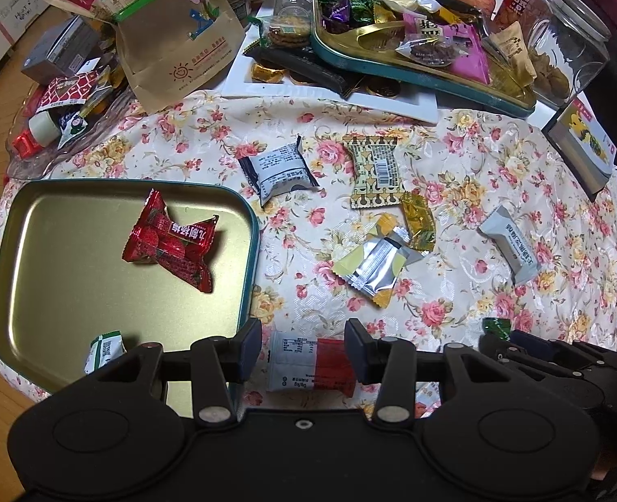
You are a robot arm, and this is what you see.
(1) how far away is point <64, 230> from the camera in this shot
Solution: about 24.1 cm
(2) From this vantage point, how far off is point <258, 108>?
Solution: about 25.6 cm
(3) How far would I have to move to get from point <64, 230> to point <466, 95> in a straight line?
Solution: about 45.6 cm
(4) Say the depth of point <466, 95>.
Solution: about 26.9 cm
